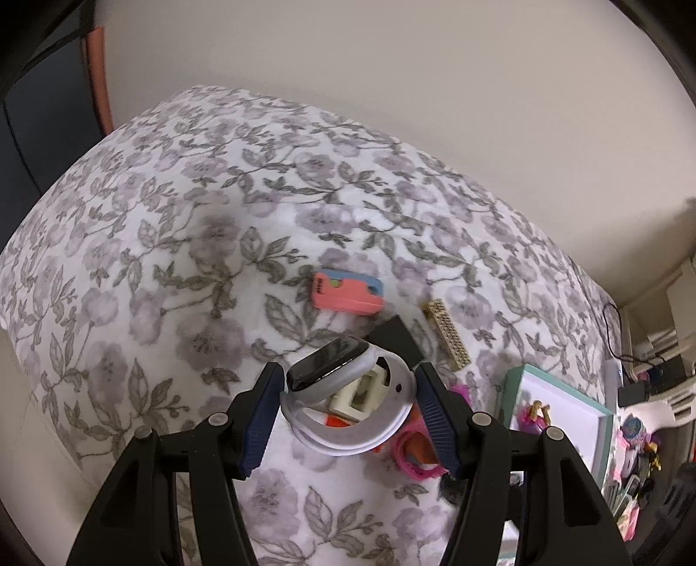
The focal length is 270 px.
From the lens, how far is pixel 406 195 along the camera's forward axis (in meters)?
0.376

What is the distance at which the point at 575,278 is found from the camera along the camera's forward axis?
16.20 inches

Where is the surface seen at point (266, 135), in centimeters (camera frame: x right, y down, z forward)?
(-14.0, -28.5, 38.6)

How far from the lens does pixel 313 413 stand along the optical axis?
0.214 m

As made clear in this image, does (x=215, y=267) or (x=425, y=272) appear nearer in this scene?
(x=215, y=267)

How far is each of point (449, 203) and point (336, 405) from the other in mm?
353

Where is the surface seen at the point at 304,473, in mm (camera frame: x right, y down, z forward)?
(-37, 151, 197)

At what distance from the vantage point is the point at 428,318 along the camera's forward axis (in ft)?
0.942

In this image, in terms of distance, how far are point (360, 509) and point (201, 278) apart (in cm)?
27.8

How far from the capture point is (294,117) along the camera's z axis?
0.428 meters

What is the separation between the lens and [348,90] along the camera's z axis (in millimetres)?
418

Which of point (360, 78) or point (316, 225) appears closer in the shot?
point (316, 225)

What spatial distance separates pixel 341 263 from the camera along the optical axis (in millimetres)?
298

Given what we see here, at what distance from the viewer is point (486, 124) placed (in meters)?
0.364

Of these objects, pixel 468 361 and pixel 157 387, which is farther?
pixel 468 361

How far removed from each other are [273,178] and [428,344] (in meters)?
0.296

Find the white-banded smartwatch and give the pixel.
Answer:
[343, 392]

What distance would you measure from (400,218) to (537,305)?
256 mm
